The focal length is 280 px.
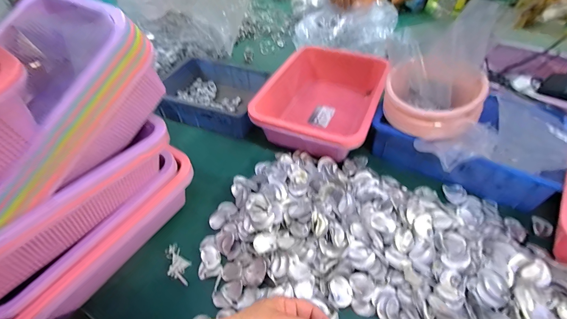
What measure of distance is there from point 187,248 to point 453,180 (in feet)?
1.496

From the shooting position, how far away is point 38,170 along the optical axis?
26.1 cm

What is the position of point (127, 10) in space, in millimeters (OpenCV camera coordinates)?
(-395, -377, 716)

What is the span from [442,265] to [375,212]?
0.107 metres

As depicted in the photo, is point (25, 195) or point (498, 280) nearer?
point (25, 195)

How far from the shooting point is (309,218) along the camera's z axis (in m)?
0.409

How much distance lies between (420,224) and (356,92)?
372 mm

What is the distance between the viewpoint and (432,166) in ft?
1.609

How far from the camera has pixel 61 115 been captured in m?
0.261

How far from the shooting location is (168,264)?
0.415 meters

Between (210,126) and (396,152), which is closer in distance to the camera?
(396,152)

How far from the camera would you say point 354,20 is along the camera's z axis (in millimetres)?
803

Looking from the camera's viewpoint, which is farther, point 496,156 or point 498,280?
point 496,156

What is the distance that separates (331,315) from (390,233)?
0.444 ft

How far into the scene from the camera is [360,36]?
79.7cm

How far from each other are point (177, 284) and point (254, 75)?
0.485 meters

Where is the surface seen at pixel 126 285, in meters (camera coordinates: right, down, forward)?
(-0.221, 0.176, 0.397)

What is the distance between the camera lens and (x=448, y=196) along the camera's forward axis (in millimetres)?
483

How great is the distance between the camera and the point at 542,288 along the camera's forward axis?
338mm

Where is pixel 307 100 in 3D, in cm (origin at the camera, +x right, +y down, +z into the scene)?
(5.8, -14.3, 68.8)

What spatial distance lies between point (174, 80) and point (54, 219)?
47.4cm

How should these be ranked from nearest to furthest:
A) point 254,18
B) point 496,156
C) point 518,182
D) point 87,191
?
point 87,191
point 518,182
point 496,156
point 254,18

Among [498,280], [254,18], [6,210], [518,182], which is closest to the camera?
[6,210]
